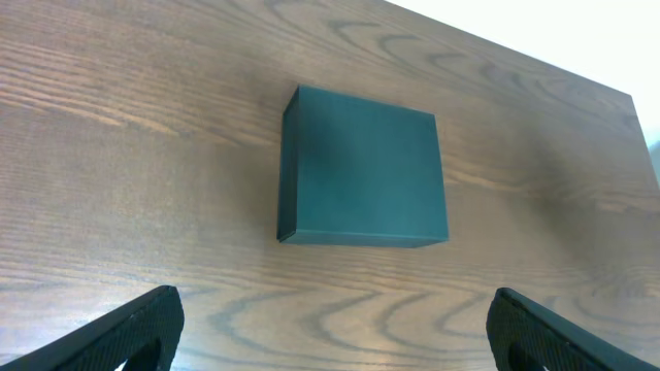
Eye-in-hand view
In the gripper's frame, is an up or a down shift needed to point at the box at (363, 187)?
Down
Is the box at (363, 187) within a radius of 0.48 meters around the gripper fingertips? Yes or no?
Yes
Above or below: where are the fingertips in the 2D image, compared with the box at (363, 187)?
Below
